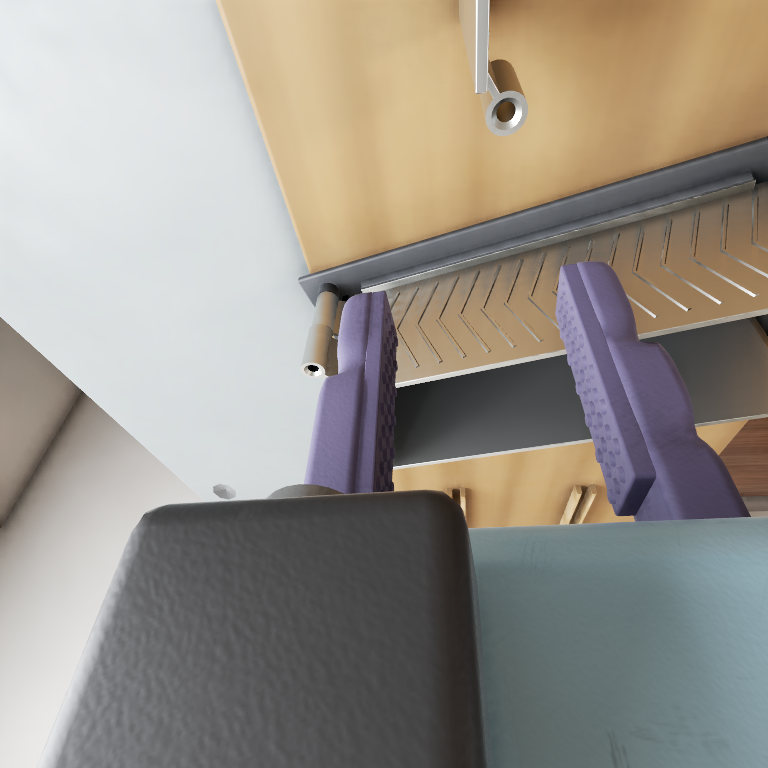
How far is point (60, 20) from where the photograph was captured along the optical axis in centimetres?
17.0

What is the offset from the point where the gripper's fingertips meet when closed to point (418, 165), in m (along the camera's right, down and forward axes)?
(0.012, -0.077, 0.077)

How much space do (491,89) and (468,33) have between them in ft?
0.053

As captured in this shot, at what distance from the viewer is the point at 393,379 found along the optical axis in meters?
0.110

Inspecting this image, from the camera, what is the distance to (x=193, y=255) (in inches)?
9.91

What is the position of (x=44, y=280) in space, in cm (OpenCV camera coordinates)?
(-20.6, -6.3, 27.1)

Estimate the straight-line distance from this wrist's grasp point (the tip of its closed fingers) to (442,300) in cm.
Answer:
10.6

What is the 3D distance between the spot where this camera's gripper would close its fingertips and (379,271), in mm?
124

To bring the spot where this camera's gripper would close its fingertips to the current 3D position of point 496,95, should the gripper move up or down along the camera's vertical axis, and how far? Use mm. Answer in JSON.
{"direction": "up", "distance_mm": 60}

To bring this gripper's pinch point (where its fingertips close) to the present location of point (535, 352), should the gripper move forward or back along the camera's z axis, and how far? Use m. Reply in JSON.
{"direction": "forward", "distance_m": 0.061}

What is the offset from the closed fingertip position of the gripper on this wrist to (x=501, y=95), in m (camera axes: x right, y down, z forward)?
(0.029, -0.060, 0.004)

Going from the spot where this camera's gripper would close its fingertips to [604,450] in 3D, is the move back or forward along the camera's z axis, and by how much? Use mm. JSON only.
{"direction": "back", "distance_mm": 35}

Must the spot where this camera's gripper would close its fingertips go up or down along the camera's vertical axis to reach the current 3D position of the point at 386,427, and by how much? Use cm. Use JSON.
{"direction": "down", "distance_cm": 2.8}

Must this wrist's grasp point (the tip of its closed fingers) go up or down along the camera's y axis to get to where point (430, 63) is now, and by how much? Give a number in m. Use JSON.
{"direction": "up", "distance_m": 0.100}

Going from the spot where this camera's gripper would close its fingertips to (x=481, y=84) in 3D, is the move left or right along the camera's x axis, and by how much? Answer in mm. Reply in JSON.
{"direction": "right", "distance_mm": 21}

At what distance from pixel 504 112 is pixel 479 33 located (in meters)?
0.033

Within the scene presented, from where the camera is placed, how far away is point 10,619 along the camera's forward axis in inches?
26.95

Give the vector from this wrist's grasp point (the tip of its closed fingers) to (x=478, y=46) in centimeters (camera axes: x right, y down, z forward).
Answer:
(1.9, -5.9, -1.4)

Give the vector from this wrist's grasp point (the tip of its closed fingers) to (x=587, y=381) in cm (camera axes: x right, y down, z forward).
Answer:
(3.8, 1.8, -2.9)
